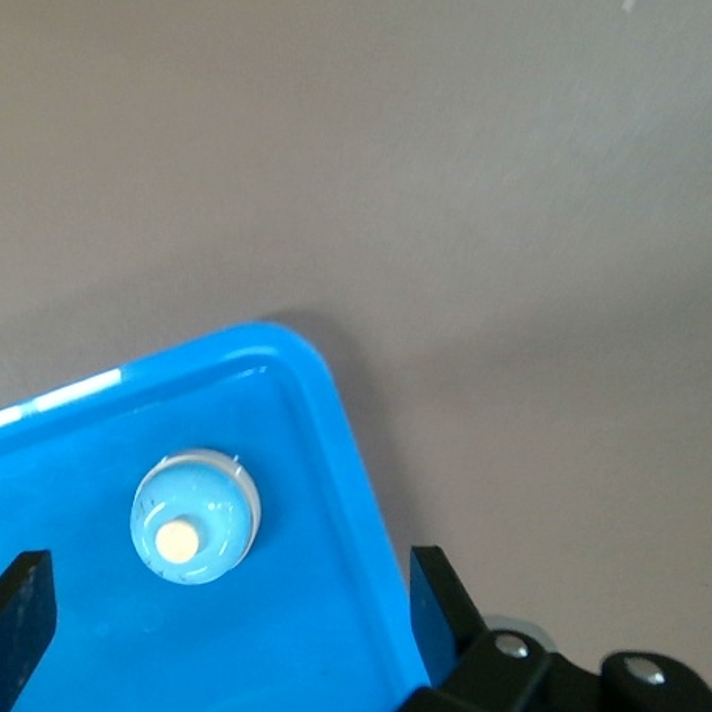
From this photo, how wide is the bell? Tell me briefly.
Best guess: 6.2 centimeters.
How far does the camera sit from the bell? Tell me briefly.
28.2 centimeters or so.
